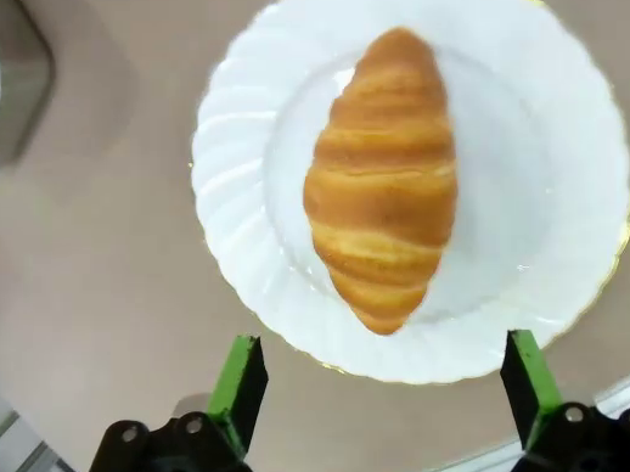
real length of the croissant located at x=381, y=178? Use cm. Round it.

12 centimeters

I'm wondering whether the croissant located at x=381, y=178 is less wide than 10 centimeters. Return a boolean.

true

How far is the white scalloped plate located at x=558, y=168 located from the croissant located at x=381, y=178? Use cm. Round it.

9 centimeters

